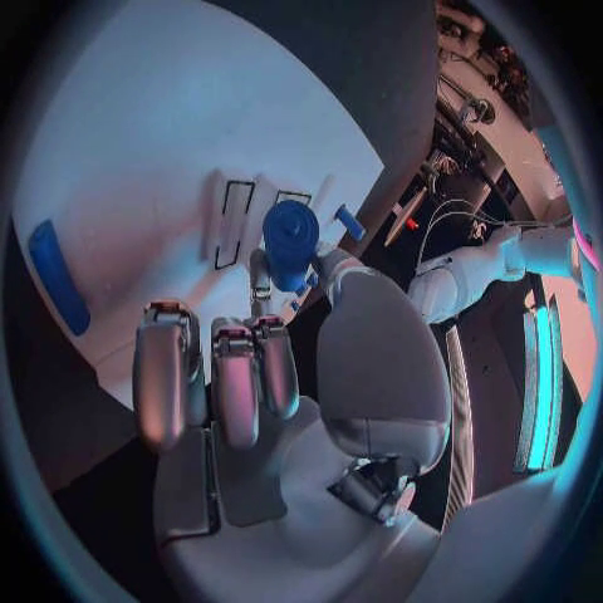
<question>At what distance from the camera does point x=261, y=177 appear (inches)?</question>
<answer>Point x=261, y=177 sits 4.1in from the camera.</answer>
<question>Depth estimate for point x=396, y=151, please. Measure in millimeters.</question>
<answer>The distance between the lens and point x=396, y=151 is 233mm.</answer>
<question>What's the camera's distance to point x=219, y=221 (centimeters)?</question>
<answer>Looking through the camera, point x=219, y=221 is about 9.1cm away.</answer>
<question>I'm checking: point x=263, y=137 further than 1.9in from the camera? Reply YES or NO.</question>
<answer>YES.</answer>
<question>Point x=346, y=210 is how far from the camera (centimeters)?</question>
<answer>The depth of point x=346, y=210 is 20.8cm.</answer>
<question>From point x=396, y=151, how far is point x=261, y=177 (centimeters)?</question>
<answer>Taking depth into account, point x=396, y=151 and point x=261, y=177 are 28.5cm apart.</answer>
